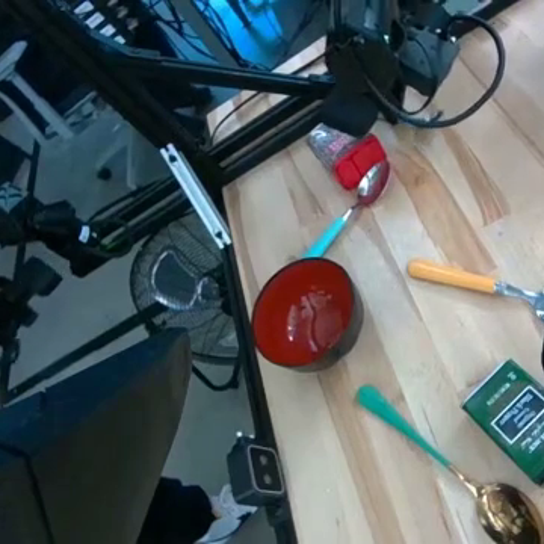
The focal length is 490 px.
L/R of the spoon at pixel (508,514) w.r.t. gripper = right
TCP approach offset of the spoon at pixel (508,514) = 0.177 m
